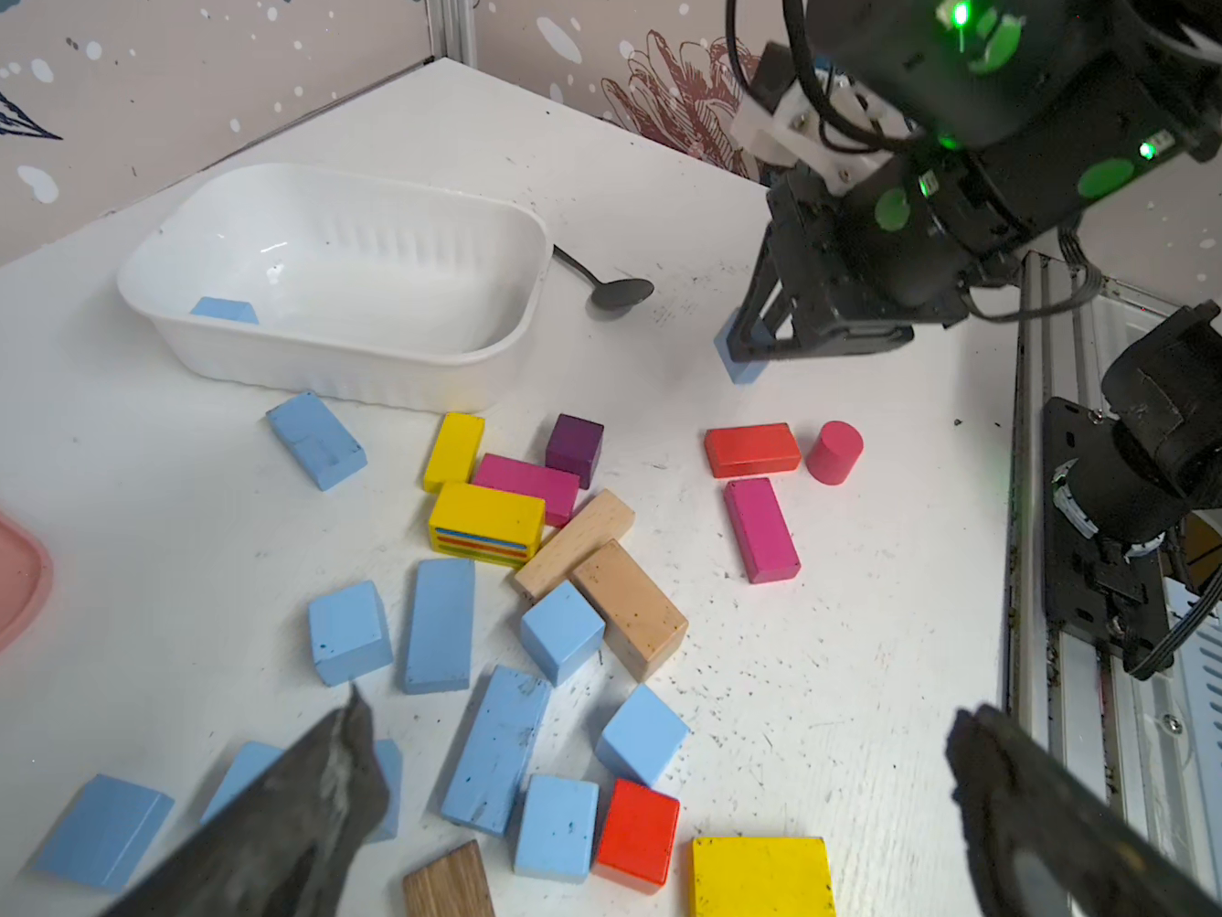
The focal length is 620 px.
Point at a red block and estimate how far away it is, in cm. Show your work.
Location: (635, 849)
Edge pixels: (604, 827), (672, 847)
Size in pixels = sqrt((672 - 604)**2 + (847 - 827)**2) = 71 px
Real size ~ 2.9 cm
Distance = focal length * real size / size in pixels = 620 * 2.9 / 71 = 25.3 cm
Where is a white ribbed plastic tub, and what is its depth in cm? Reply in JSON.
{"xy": [385, 274], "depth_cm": 48.7}
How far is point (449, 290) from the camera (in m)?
0.487
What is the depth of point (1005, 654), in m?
0.370
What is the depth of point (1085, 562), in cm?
39.8
